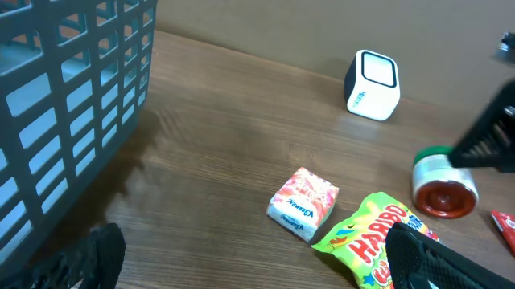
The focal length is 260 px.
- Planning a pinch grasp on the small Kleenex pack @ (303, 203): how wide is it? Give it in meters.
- 0.057 meters.
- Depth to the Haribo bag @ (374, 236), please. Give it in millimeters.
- 259 millimeters.
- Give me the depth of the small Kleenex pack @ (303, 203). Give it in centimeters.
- 26.8 centimeters.
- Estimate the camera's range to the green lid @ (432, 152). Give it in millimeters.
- 346 millimeters.
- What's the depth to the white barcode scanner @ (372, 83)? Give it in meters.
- 0.471 meters.
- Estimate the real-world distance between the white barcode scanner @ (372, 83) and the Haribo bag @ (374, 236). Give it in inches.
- 12.0 inches.
